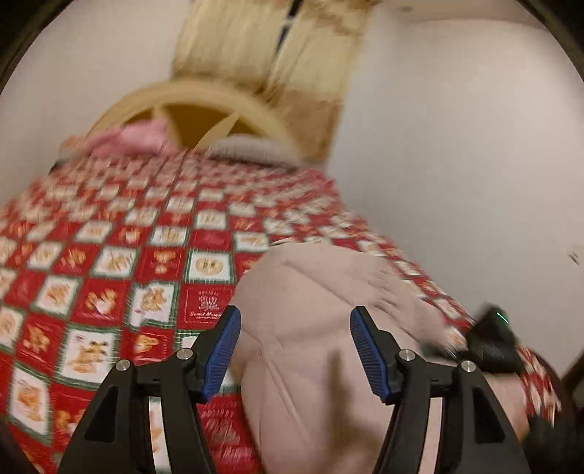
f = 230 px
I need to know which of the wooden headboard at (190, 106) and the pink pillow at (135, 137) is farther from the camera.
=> The wooden headboard.
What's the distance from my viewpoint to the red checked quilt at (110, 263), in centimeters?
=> Roughly 34 cm.
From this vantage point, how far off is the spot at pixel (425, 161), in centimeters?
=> Roughly 139 cm.
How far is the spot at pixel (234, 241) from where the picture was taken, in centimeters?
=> Roughly 56 cm.
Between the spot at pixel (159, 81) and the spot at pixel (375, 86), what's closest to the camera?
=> The spot at pixel (159, 81).
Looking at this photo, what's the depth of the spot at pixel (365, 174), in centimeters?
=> Roughly 197 cm.
